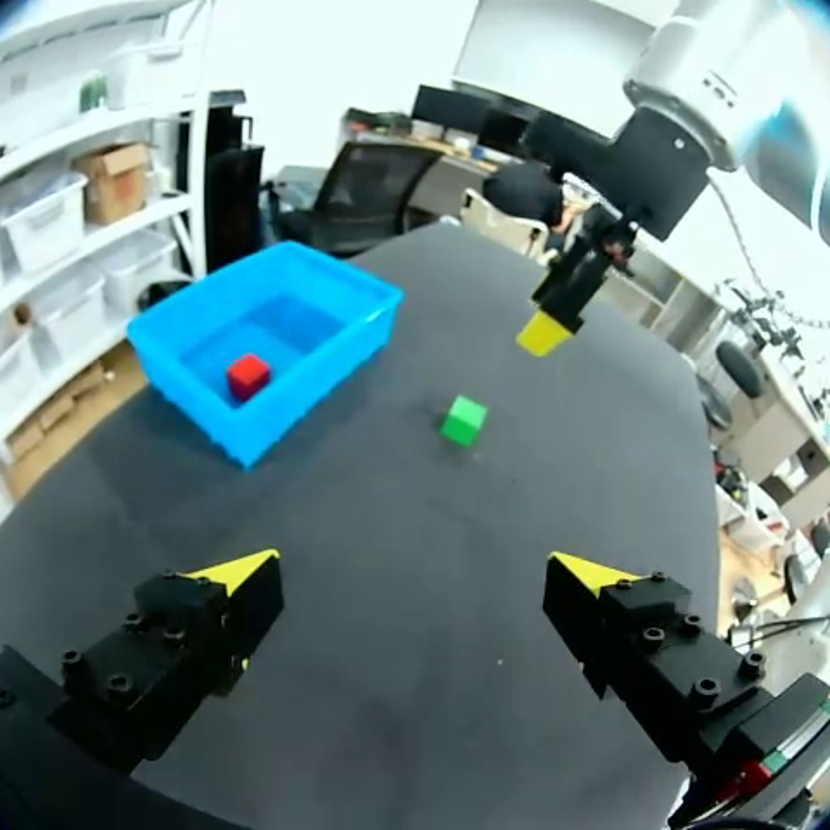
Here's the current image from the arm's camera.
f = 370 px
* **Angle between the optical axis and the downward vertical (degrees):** 43
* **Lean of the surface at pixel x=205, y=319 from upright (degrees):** 5
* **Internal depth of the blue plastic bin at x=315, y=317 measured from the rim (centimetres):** 6.8
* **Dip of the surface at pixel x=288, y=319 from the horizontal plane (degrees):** 2
